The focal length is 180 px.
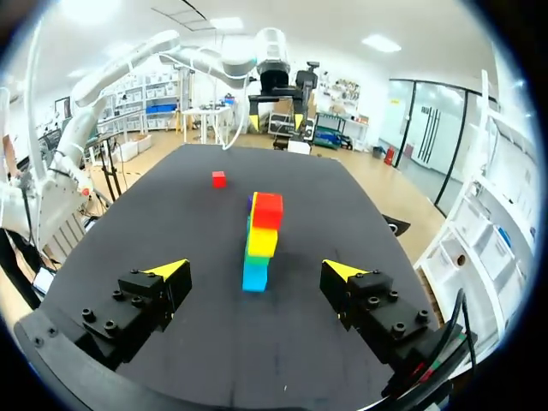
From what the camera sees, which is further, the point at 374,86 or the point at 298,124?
the point at 374,86

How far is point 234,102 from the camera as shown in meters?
3.134

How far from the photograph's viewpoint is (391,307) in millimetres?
47

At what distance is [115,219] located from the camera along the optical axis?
28.8cm

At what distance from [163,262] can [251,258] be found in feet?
0.473

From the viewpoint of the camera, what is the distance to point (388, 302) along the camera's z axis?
0.167ft

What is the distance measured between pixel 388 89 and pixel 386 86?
3.66 inches

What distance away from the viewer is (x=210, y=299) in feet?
0.667

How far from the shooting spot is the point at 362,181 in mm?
2497

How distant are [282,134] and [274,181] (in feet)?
11.227

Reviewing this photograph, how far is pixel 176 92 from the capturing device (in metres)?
3.426

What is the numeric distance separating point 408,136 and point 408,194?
1902 millimetres

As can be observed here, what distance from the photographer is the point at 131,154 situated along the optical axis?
2.392 metres

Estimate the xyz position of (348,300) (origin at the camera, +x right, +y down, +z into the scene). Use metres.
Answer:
(0.039, 0.045, 0.065)

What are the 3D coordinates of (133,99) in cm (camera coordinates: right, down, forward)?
(-351.2, -271.5, 343.3)

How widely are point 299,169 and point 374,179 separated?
2787 mm

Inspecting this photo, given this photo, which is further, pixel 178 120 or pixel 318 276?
pixel 178 120

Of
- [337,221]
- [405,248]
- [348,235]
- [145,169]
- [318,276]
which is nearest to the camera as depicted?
[318,276]

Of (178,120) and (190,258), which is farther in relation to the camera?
(178,120)

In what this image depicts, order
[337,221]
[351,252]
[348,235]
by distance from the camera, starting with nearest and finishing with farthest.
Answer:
1. [351,252]
2. [348,235]
3. [337,221]

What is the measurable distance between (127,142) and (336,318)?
3596 millimetres

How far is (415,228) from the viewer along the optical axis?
1.626m

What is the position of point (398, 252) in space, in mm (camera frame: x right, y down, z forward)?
(294, 114, 296)
